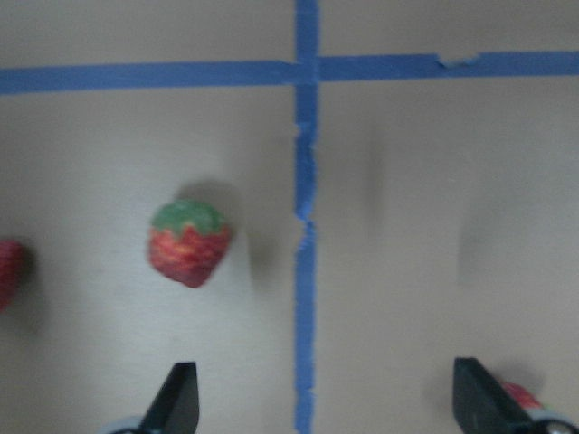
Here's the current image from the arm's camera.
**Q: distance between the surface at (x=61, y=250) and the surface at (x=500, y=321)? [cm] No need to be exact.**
20

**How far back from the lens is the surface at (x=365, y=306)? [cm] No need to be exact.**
19

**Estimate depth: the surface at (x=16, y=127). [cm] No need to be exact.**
17

